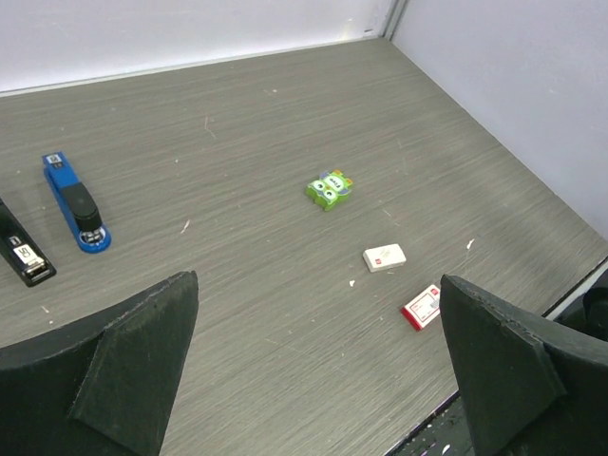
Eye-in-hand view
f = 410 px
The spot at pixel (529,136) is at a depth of 83 centimetres.
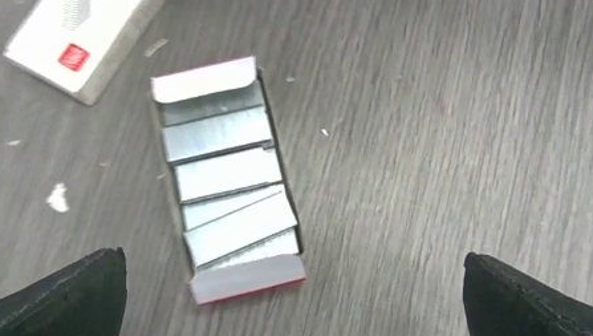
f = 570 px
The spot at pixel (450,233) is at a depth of 20 centimetres.
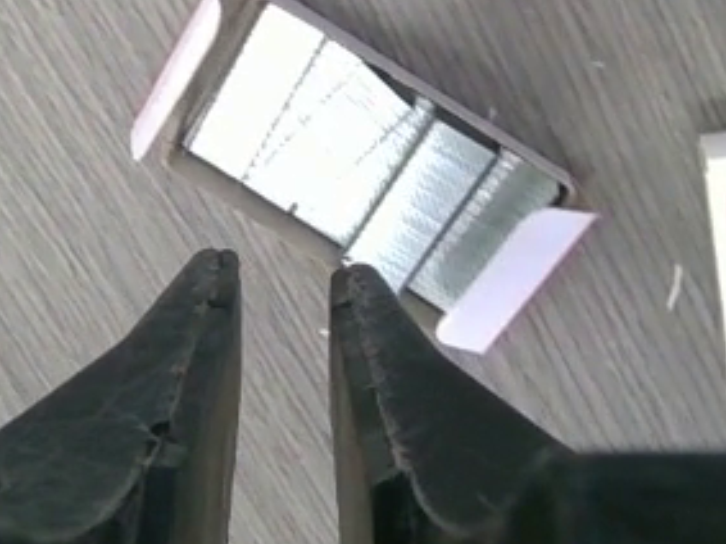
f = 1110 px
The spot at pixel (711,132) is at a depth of 20 centimetres.
